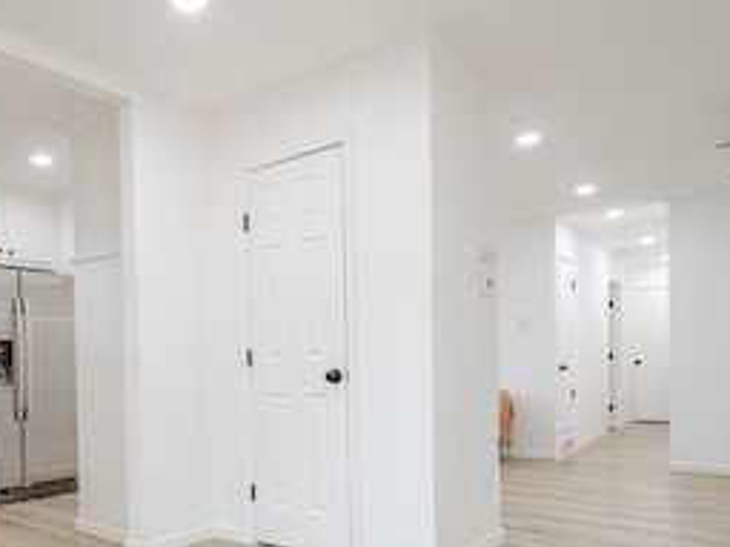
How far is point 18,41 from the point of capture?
2.80 meters

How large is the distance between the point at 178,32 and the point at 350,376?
1.81 metres

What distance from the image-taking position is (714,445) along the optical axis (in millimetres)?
6180

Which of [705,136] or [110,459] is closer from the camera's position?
[110,459]

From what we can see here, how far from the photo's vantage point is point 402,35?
323cm

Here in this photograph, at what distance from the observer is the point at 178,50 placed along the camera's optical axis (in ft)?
10.2

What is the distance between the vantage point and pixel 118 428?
337cm

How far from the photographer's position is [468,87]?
3.58 meters

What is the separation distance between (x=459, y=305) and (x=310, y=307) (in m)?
0.74

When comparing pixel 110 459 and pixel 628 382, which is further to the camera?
pixel 628 382

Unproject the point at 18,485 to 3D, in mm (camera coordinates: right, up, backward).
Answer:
(-2742, -1660, -4225)

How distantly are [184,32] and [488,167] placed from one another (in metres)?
1.74

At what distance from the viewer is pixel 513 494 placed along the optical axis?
16.4 feet

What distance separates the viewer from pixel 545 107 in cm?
440

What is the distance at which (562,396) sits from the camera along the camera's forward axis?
7.06m

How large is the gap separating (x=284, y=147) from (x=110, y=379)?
1.68m

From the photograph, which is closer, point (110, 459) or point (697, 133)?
point (110, 459)

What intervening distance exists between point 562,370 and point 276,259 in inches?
181

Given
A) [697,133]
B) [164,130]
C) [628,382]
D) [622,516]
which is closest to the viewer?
[164,130]

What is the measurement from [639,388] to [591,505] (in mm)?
6515

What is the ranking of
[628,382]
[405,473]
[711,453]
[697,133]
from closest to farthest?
[405,473]
[697,133]
[711,453]
[628,382]

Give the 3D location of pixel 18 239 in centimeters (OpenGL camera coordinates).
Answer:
(-302, 29, -497)

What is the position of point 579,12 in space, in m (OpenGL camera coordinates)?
(0.86, 1.09, -3.29)
